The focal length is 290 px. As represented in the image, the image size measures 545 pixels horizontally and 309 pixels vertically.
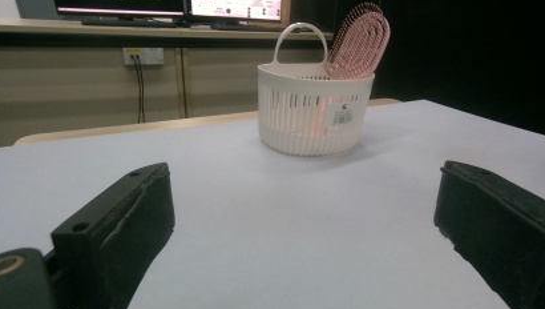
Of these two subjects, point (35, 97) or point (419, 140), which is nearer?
point (419, 140)

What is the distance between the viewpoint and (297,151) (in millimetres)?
369

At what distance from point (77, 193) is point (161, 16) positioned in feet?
5.26

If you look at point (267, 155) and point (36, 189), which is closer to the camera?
point (36, 189)

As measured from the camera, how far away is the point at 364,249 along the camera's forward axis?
0.23 meters

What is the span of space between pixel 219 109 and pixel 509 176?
1443 mm

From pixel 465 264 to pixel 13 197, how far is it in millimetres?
393

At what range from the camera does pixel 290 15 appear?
75.62 inches

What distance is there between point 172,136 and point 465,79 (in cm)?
100.4

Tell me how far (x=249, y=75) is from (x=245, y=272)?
152.2cm

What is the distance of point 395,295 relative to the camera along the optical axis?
193 millimetres

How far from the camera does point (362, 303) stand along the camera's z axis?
0.614ft

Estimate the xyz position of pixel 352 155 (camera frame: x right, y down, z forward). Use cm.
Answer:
(10.8, 0.1, 38.6)

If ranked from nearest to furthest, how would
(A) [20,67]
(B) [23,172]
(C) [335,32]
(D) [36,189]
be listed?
(D) [36,189] → (B) [23,172] → (A) [20,67] → (C) [335,32]

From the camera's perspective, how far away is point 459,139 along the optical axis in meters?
0.46

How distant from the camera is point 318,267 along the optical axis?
0.696 ft

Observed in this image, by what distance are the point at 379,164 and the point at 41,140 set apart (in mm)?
483

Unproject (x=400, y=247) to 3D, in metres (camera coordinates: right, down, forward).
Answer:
(0.106, 0.076, 0.235)

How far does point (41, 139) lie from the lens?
1.413 feet

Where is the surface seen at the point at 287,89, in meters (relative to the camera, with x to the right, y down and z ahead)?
(0.018, -0.075, 0.335)

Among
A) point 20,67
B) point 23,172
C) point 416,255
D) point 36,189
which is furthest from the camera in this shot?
point 20,67

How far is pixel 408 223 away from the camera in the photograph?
0.864ft
